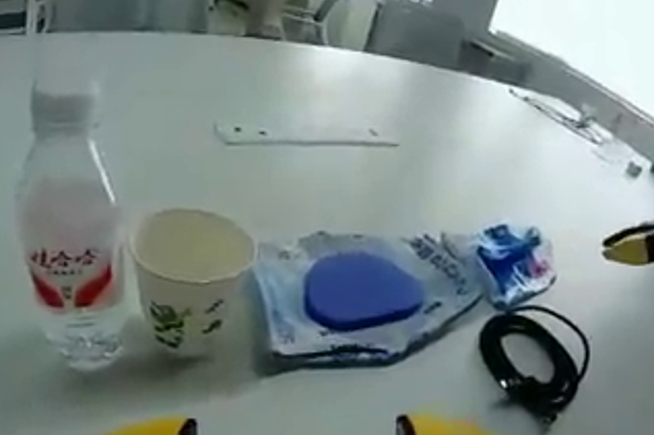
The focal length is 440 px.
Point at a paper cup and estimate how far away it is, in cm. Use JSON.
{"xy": [194, 254], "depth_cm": 26.4}
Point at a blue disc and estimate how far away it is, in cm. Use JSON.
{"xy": [355, 289], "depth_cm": 34.8}
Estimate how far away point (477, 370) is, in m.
0.319
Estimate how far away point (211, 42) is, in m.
0.954
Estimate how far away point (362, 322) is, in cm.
32.4
